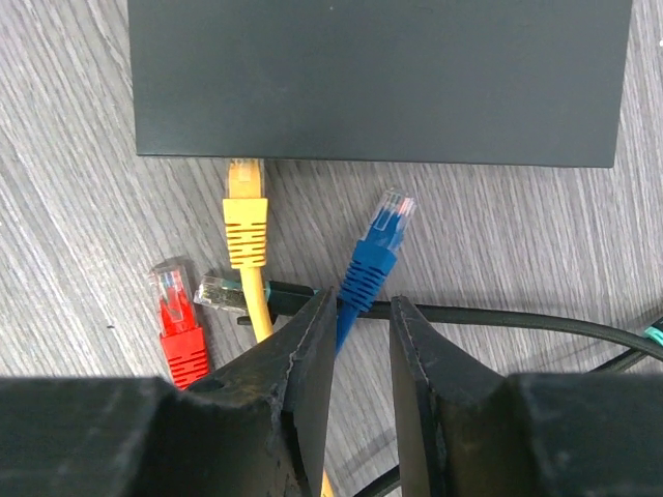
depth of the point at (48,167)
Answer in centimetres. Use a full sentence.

From where the picture was taken, the point at (48,167) is about 14.4 centimeters away.

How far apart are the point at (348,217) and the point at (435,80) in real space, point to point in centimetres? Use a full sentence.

The distance from the point at (348,217) to the point at (435,80) is 5.6 centimeters.

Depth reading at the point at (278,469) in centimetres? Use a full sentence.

The point at (278,469) appears at a camera distance of 6.7 centimeters.

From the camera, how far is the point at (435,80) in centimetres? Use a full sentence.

The distance between the lens and the point at (435,80) is 13.6 centimeters.

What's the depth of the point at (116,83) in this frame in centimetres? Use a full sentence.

Seen from the camera, the point at (116,83) lies at a depth of 14.3 centimeters.

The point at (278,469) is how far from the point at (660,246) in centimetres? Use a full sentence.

The segment joining the point at (660,246) and the point at (278,469) has a length of 20.9 centimeters.

